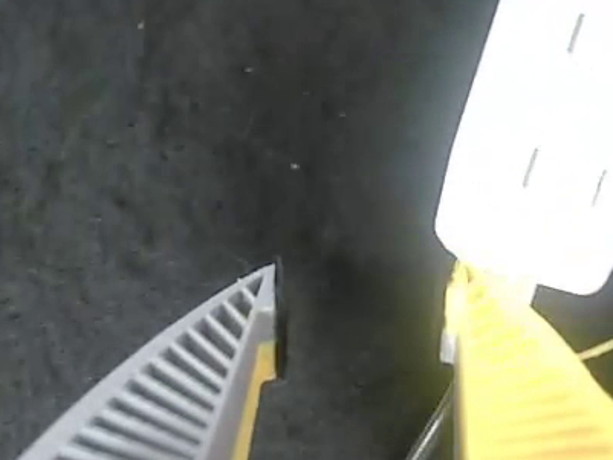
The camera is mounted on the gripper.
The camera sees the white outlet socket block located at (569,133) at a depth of 11 centimetres.
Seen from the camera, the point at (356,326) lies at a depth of 14 centimetres.
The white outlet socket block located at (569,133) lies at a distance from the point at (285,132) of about 5 centimetres.
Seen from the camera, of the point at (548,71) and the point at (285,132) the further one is the point at (285,132).
